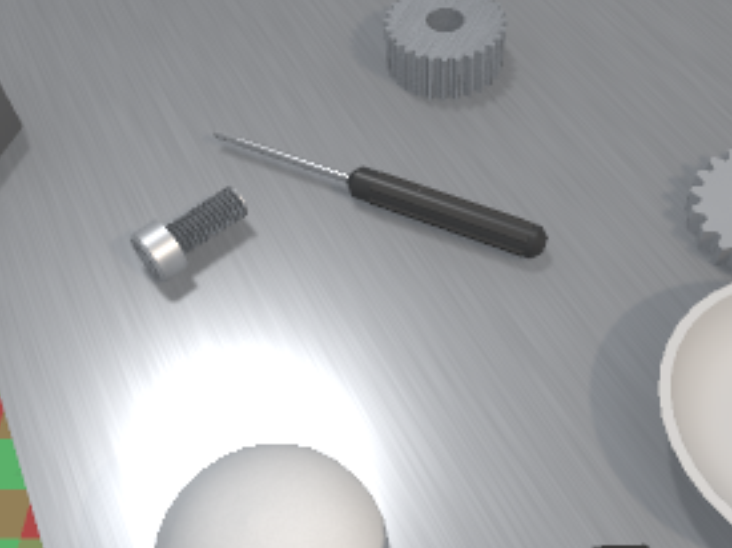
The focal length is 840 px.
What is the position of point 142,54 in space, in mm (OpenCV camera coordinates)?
(-91, -89, 345)

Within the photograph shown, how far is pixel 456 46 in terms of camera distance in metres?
0.309

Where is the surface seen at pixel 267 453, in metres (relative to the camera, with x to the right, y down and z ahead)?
(-0.022, 0.040, 0.188)

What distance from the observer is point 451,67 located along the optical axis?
310mm

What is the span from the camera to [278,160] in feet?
1.006

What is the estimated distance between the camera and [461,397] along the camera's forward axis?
24.7 cm

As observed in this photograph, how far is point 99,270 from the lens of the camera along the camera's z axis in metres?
0.282

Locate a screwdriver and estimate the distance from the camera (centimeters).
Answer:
(421, 203), 27.7 centimeters

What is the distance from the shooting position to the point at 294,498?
177 mm

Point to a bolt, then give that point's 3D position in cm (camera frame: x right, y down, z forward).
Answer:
(184, 232), at (-5.8, -1.3, 27.2)

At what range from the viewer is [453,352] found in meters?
0.256

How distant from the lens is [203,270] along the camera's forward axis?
28.0 centimetres
